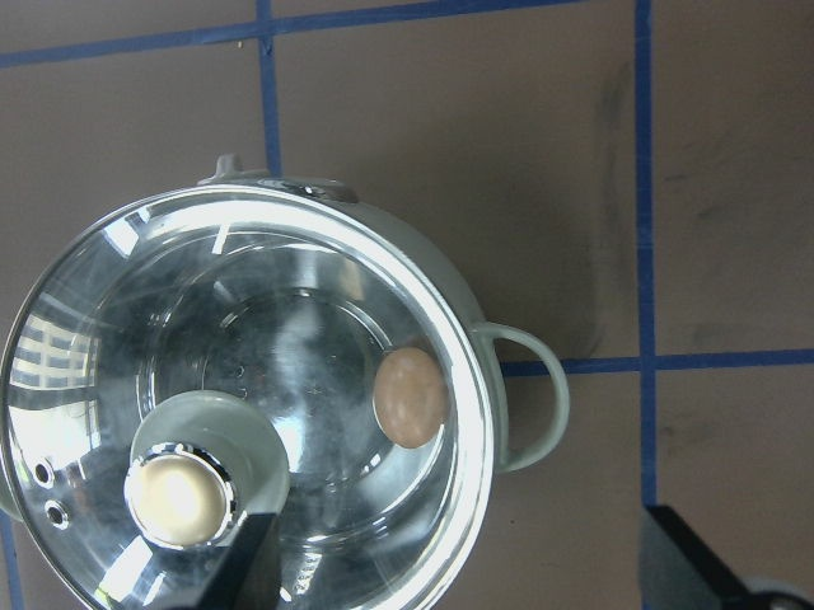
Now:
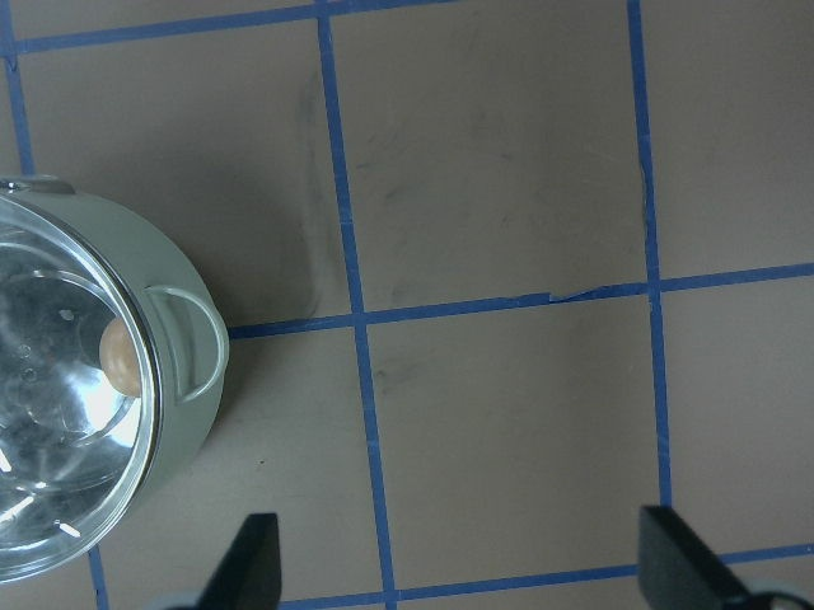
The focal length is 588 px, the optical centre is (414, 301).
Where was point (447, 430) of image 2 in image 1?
[744, 504]
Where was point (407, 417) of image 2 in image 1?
[696, 485]
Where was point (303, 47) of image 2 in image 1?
[613, 33]
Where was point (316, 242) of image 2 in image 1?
[604, 267]
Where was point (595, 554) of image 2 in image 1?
out of view
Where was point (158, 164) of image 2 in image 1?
[424, 167]
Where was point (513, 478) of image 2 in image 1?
out of view
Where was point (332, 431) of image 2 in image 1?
[601, 493]
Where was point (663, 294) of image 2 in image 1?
out of view
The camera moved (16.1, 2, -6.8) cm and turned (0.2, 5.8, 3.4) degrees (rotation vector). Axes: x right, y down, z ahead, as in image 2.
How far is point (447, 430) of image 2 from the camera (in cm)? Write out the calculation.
In image 1: (744, 504)
Lens distortion: small
With the camera's turn undone = (744, 504) rotated by (-0.2, -5.8, -3.4) degrees = (681, 479)
Parallax in x = 681 − 447 = 234 px
Pixels from centre = 681 − 414 = 267 px
Depth = (focal length × move right − pixels from centre × move ahead) / parallax = (588 × 16.1 − 267 × (-6.8)) / 234 = (9466.8 − (-1815.6)) / 234 = 11282.4 / 234 = 48.2 cm
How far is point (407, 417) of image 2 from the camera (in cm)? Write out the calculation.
In image 1: (696, 485)
Lens distortion: small
With the camera's turn undone = (696, 485) rotated by (-0.2, -5.8, -3.4) degrees = (636, 465)
Parallax in x = 636 − 407 = 229 px
Pixels from centre = 636 − 414 = 222 px
Depth = (focal length × move right − pixels from centre × move ahead) / parallax = (588 × 16.1 − 222 × (-6.8)) / 229 = (9466.8 − (-1509.6)) / 229 = 10976.4 / 229 = 47.9 cm
